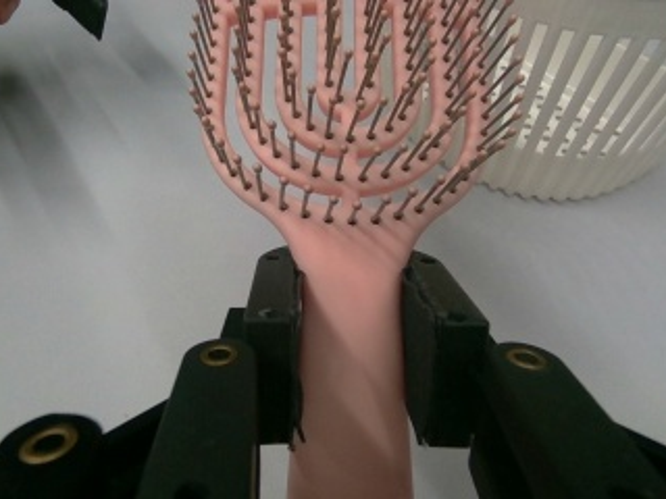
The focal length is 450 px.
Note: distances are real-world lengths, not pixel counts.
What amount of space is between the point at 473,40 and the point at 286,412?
0.079 metres

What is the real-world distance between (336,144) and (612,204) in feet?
0.599

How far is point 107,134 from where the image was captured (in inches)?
9.91

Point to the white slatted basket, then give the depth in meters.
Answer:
(621, 115), 0.173 meters

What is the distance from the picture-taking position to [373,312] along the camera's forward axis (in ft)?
0.280

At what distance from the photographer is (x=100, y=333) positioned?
182 millimetres

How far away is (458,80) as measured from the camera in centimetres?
9.0

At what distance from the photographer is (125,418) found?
0.162 m

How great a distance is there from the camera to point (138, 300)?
19.0cm

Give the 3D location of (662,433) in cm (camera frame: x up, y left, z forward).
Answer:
(-6.2, -11.0, 15.9)

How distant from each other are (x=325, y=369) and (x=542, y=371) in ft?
0.116

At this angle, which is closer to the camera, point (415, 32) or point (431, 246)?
point (415, 32)

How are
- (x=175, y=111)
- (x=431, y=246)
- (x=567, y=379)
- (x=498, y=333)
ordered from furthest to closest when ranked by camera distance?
(x=175, y=111), (x=431, y=246), (x=498, y=333), (x=567, y=379)

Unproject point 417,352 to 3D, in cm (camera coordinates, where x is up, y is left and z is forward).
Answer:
(-1.8, -1.4, 8.0)

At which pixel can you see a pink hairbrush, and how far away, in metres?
(350, 156), 0.083 metres

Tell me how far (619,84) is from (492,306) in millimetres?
91

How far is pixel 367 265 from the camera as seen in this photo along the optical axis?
0.086 metres

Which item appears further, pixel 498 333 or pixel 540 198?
pixel 540 198

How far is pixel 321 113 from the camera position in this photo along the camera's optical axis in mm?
85
